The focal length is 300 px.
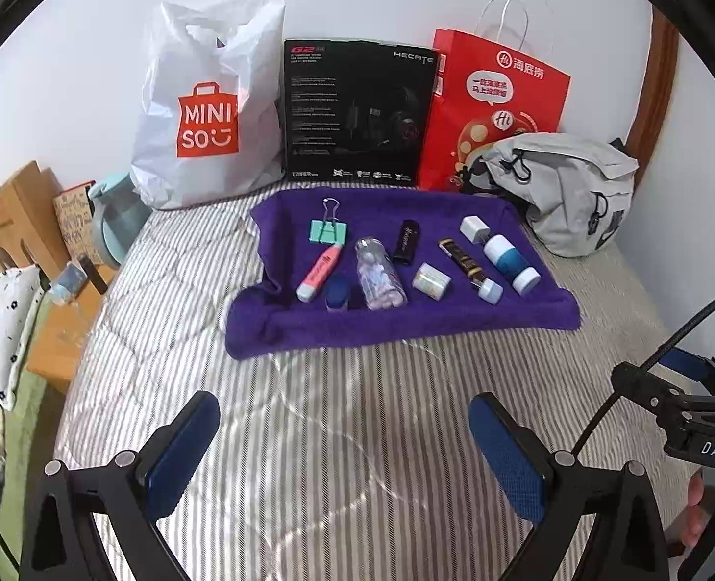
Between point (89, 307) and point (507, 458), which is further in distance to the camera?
point (89, 307)

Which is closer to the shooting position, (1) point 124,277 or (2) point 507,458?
(2) point 507,458

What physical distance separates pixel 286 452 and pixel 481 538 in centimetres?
17.5

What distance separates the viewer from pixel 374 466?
0.670ft

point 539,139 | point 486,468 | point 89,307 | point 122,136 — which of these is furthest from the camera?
point 89,307

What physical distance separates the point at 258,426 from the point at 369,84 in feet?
1.416

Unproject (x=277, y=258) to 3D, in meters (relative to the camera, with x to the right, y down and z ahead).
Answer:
(-0.084, -0.034, 0.307)

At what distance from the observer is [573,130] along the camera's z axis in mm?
462

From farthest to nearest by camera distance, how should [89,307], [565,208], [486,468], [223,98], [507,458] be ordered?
1. [89,307]
2. [565,208]
3. [223,98]
4. [486,468]
5. [507,458]

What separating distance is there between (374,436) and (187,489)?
161 millimetres

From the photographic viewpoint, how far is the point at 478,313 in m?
0.268

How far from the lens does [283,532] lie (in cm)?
16.2

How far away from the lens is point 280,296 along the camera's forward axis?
0.902 feet

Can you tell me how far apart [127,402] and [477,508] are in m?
0.326

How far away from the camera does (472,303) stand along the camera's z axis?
12.47 inches

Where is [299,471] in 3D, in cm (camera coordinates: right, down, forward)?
(-4.4, 13.8, 19.6)

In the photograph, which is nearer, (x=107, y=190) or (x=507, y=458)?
(x=507, y=458)

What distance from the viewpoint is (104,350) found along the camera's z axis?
0.240 metres

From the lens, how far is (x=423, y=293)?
319mm

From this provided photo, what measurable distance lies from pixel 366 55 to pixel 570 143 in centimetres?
30.1

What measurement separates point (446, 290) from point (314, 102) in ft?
1.028

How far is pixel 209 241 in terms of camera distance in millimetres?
362

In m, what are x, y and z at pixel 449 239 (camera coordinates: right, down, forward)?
(0.118, -0.065, 0.371)
